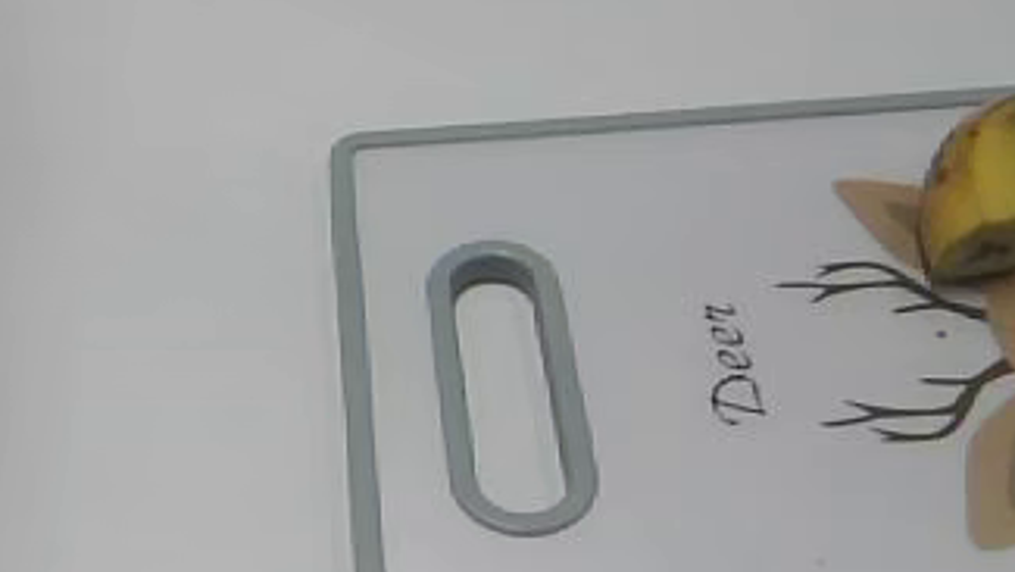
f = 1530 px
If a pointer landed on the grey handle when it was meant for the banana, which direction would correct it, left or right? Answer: right
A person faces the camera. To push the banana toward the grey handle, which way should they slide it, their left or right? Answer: right
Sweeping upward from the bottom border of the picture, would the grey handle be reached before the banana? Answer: yes
